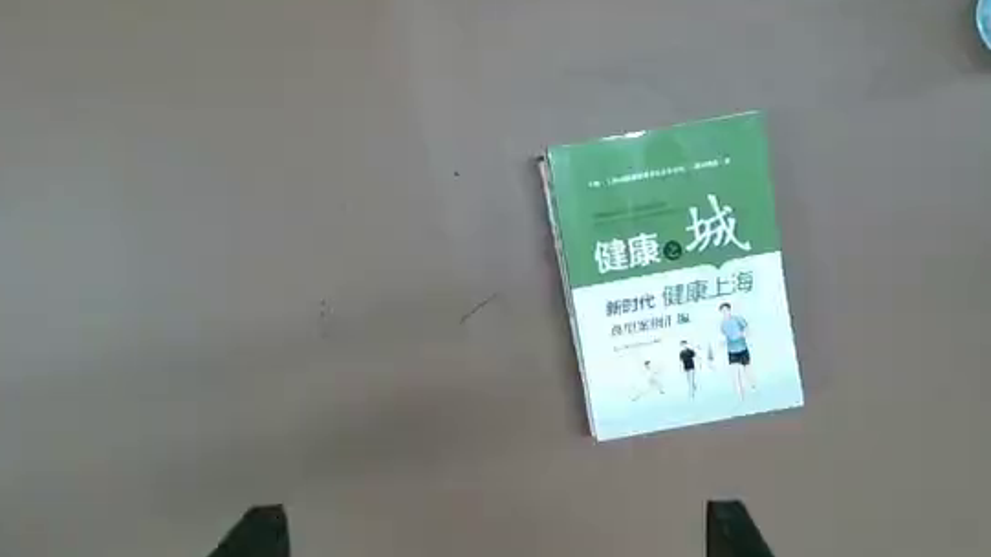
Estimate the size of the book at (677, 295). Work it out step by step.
Real span ≈ 23.7 cm
Edge pixels: (649, 131), (699, 422)
Span in the image = sqrt((699 - 649)^2 + (422 - 131)^2) = 295 px
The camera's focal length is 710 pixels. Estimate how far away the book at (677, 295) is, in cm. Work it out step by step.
Distance from the camera = focal length * real span / span in the image = 710 * 23.7 / 295 = 57.0 cm
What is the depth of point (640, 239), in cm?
56.3
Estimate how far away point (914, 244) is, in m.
0.619
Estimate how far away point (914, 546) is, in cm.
63.4
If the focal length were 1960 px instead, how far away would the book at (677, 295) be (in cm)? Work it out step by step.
Distance from the camera = focal length * real span / span in the image = 1960 * 23.7 / 295 = 157.5 cm
